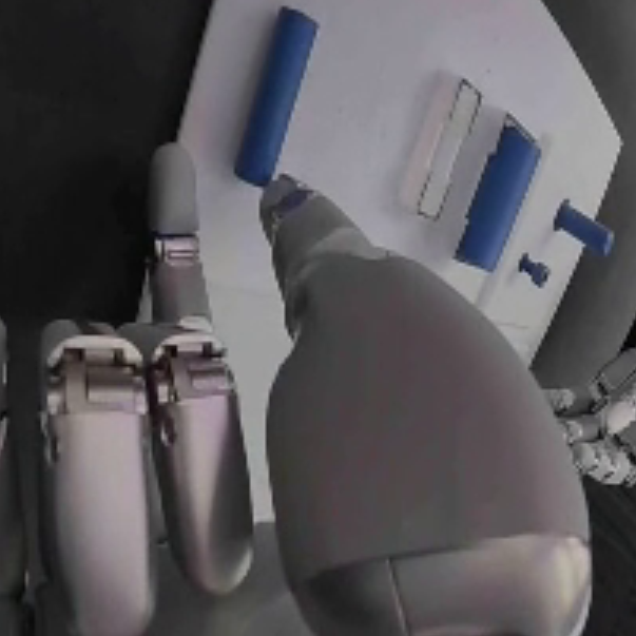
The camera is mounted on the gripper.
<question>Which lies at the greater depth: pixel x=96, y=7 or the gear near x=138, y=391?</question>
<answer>No gear in view, so I can't say.</answer>
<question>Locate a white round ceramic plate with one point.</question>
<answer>I don't see any white round ceramic plate in this image.</answer>
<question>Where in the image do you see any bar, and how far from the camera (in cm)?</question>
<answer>x=273, y=93, 13.5 centimeters</answer>
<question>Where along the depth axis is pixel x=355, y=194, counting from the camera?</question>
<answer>Approximately 18.8 centimeters.</answer>
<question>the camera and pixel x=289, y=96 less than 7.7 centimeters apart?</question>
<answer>No.</answer>
